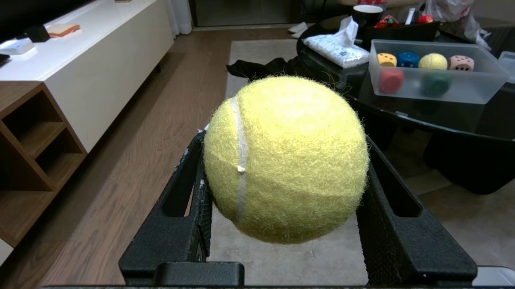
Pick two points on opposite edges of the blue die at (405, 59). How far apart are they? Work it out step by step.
True span ≈ 5.1 cm
Edge pixels: (397, 59), (419, 60)
Span in the image = sqrt((419 - 397)^2 + (60 - 59)^2) = 22 px
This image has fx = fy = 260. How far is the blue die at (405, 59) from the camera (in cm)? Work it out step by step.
Distance from the camera = focal length * true span / span in the image = 260 * 5.1 / 22 = 60.3 cm
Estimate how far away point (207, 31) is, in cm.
224.1
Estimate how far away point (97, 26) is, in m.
1.112
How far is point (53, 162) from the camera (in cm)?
90.7
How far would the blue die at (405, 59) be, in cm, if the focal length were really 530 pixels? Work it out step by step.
Distance from the camera = focal length * true span / span in the image = 530 * 5.1 / 22 = 122.9 cm
